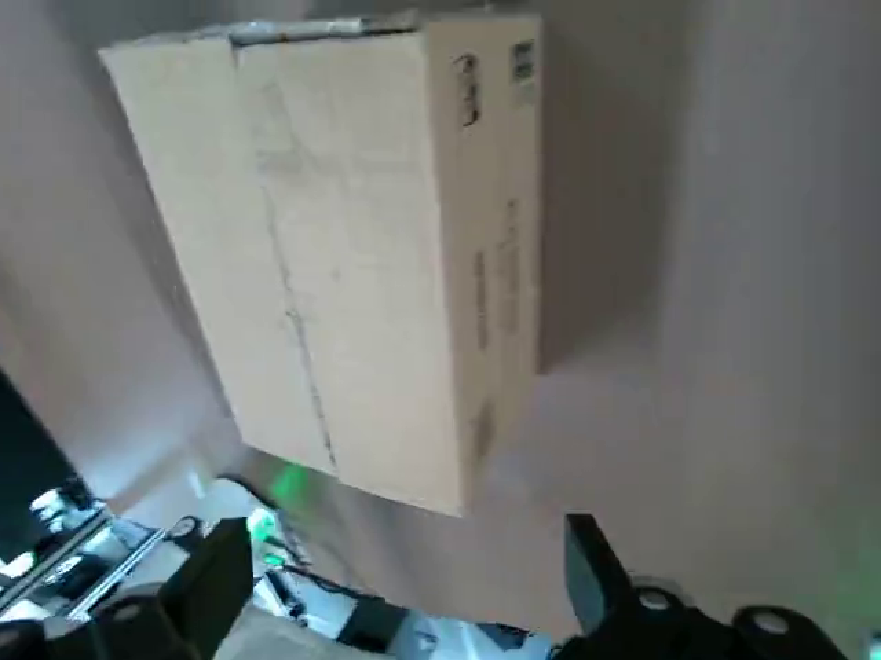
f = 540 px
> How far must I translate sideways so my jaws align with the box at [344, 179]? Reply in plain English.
The lateral shift required before the jaws line up with the box is 1.9 inches to the left.
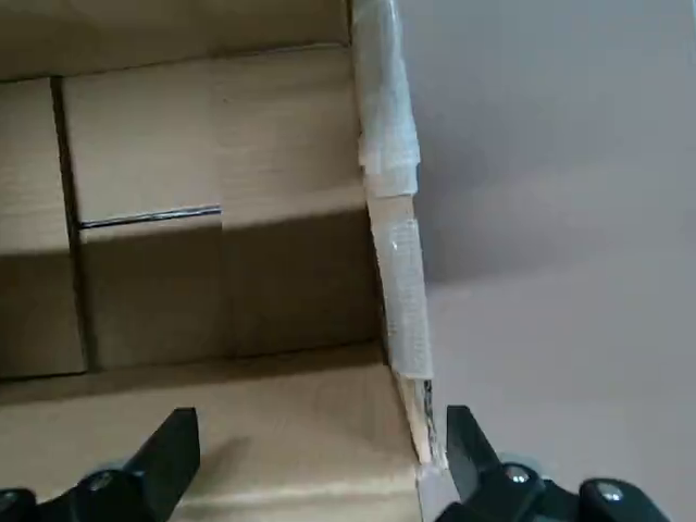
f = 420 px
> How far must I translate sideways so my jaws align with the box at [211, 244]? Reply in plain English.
The lateral shift required before the jaws line up with the box is 3.8 inches to the left.
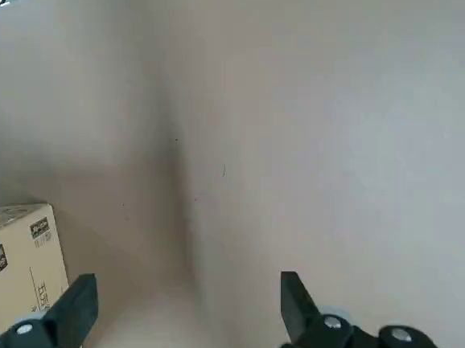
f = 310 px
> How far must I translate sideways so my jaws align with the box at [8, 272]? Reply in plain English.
The lateral shift required before the jaws line up with the box is 11.5 inches to the left.
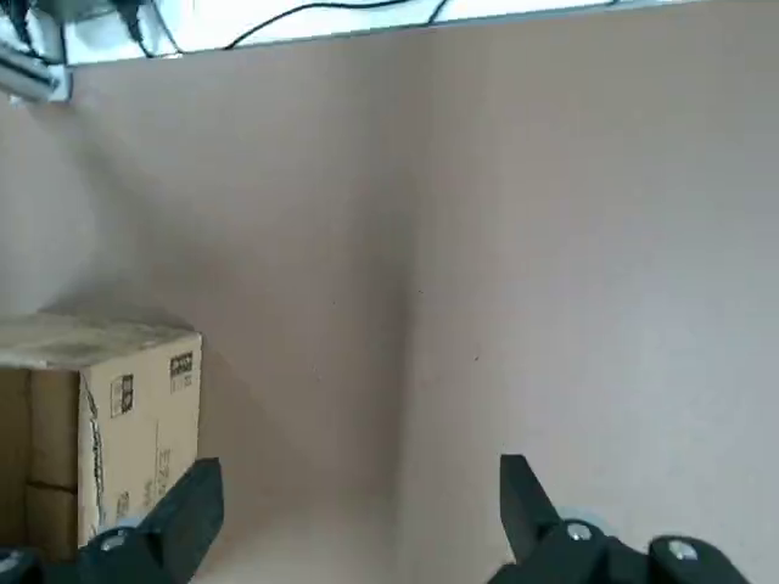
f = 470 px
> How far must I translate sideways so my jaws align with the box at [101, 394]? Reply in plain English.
The lateral shift required before the jaws line up with the box at [101, 394] is 9.7 inches to the left.
